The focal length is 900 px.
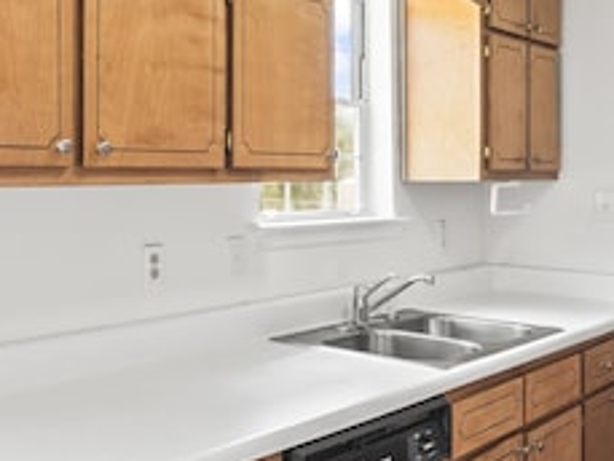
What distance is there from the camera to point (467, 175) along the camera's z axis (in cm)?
329

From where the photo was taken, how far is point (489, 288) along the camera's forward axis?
4.04m

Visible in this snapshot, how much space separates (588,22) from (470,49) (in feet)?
2.70

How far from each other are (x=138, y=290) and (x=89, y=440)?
69 centimetres

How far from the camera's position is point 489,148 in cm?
331

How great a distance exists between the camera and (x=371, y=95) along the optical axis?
3422 mm

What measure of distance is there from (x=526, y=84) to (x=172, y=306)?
1.82 m

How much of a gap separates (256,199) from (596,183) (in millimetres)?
1723

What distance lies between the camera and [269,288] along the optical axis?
2765 millimetres

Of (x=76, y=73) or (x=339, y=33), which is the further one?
(x=339, y=33)

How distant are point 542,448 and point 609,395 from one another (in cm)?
61

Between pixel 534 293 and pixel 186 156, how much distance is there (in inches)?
91.2

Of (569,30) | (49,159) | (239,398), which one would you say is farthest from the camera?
(569,30)

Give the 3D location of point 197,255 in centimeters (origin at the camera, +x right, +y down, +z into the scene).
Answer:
(-31, 7, 249)

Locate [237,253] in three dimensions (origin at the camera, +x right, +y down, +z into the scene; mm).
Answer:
(-211, 65, 2624)

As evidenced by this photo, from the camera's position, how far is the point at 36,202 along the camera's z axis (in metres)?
2.02

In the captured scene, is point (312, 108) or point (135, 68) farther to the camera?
point (312, 108)

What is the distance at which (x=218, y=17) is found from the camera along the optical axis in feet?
6.76

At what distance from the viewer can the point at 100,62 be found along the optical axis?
1.78 m

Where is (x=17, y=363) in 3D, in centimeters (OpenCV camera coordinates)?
(-65, 30, 196)

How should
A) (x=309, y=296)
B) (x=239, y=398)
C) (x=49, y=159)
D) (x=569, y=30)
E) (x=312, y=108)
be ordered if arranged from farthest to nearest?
1. (x=569, y=30)
2. (x=309, y=296)
3. (x=312, y=108)
4. (x=239, y=398)
5. (x=49, y=159)

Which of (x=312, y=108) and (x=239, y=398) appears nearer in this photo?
(x=239, y=398)

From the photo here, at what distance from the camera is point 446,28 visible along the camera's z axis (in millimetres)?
3316
